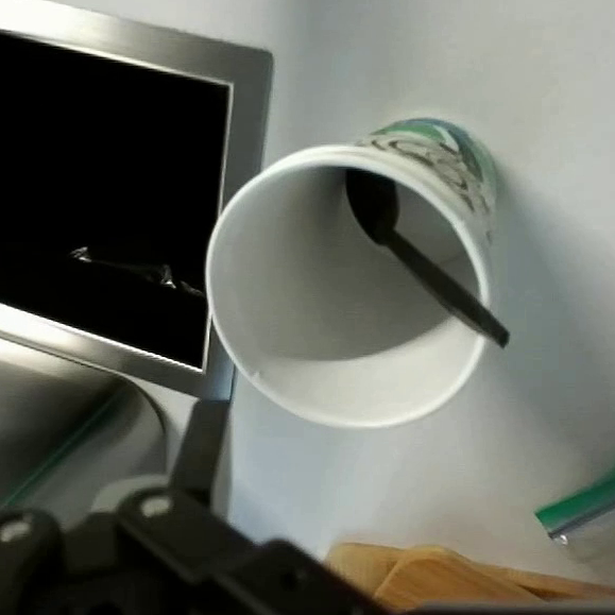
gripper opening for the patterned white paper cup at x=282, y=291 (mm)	88
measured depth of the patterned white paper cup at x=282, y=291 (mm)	277
